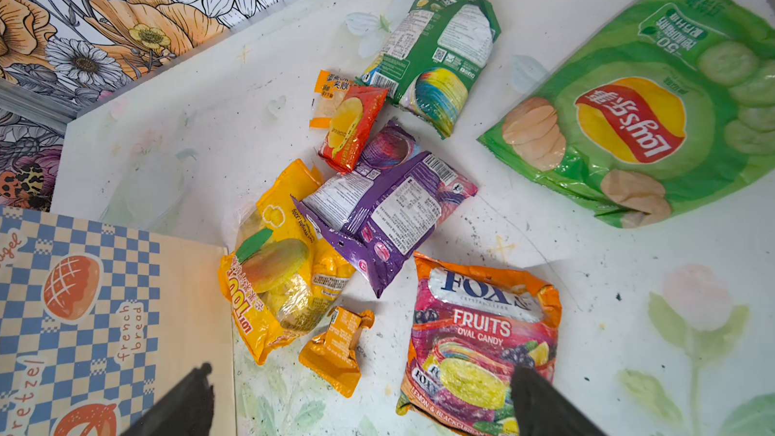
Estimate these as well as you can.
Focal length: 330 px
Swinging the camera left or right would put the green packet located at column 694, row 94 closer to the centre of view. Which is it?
Right.
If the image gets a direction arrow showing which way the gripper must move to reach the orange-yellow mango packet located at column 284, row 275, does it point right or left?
Left.
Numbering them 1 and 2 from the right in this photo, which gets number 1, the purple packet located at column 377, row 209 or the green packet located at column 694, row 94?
The green packet.
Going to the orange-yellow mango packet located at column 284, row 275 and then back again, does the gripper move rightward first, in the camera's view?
No.
